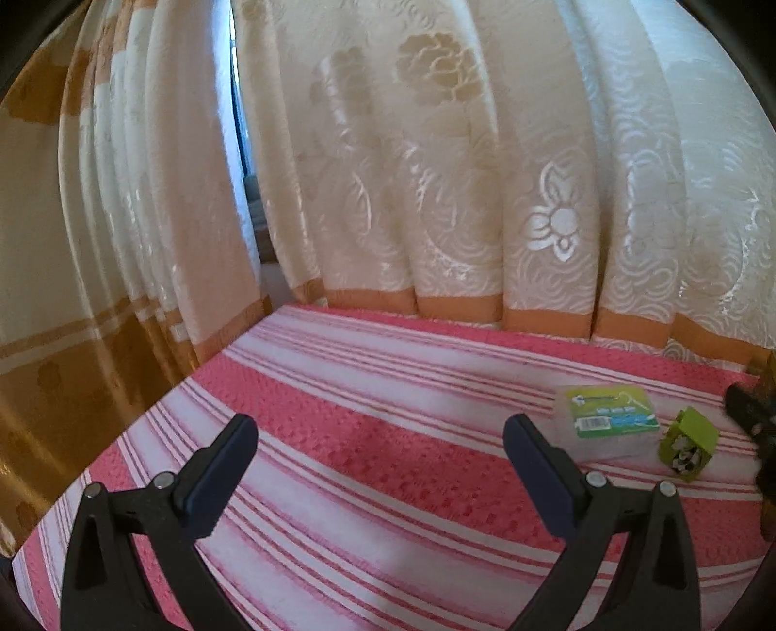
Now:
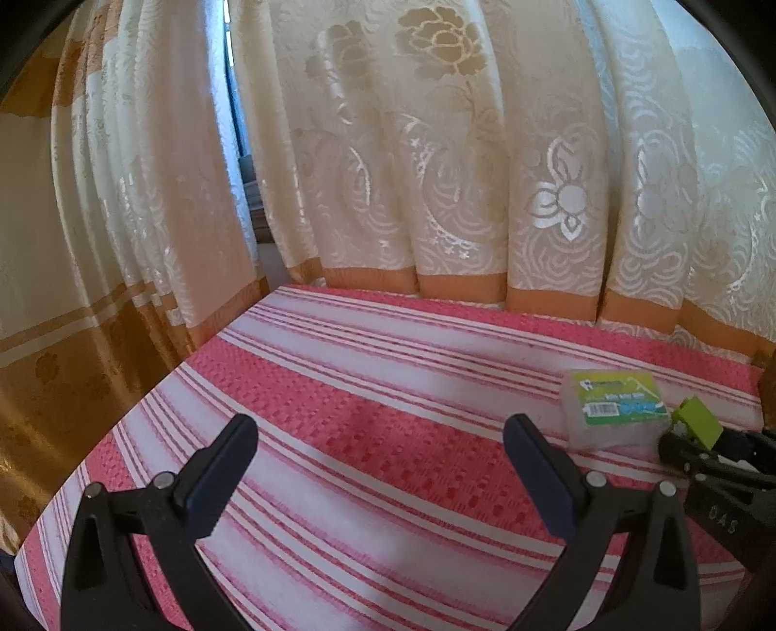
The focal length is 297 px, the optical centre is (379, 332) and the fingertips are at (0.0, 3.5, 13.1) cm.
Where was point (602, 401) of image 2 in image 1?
[593, 415]
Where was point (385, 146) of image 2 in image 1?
[386, 171]
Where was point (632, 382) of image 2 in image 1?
[623, 396]
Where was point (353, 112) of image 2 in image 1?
[355, 138]
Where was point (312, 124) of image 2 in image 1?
[316, 149]
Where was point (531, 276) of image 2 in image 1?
[525, 296]
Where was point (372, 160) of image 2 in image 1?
[373, 184]
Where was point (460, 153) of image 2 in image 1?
[457, 178]
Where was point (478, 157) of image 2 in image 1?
[474, 182]
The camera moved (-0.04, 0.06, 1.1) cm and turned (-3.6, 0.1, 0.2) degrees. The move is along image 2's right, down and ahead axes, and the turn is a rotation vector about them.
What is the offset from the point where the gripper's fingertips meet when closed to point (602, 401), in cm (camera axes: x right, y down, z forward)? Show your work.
In image 1: (593, 415)
Lens distortion: too large to triangulate
Depth by eye ≈ 13.9 cm
Right of the camera ≈ 13.5 cm
Down from the camera ≈ 4.2 cm
From the fingertips = (right, down, depth) − fingertips = (13.5, 4.2, 13.9) − (0.0, 3.5, 13.1) = (13.5, 0.7, 0.8) cm
Between the fingers? no
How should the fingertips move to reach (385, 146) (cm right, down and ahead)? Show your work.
In image 1: (386, 171)
Lens distortion: too large to triangulate
Depth by eye ≈ 22.9 cm
Right of the camera ≈ 0.6 cm
Down from the camera ≈ -16.6 cm
From the fingertips = (right, down, depth) − fingertips = (0.6, -16.6, 22.9) − (0.0, 3.5, 13.1) = (0.6, -20.1, 9.8) cm
Between the fingers? no
